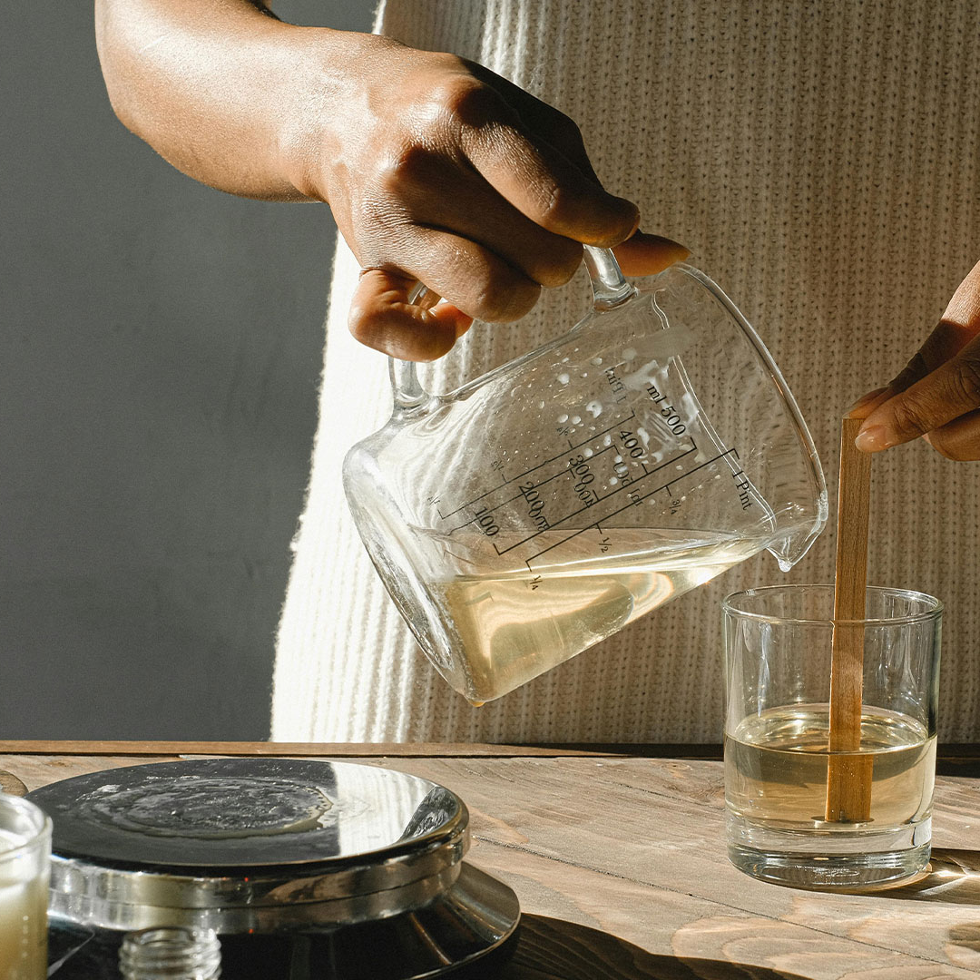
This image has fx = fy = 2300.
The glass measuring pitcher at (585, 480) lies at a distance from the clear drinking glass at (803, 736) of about 5 inches.
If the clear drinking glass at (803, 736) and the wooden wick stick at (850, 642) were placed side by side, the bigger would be the wooden wick stick.
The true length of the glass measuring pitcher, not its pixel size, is 5 inches.
